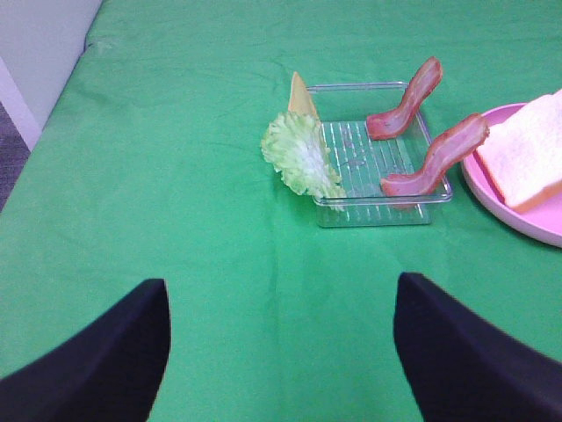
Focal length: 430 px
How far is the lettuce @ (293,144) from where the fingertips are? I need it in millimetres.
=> 331 millimetres.
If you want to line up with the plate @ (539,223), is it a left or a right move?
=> Right.
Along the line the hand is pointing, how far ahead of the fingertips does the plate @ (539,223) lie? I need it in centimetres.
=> 30 centimetres.
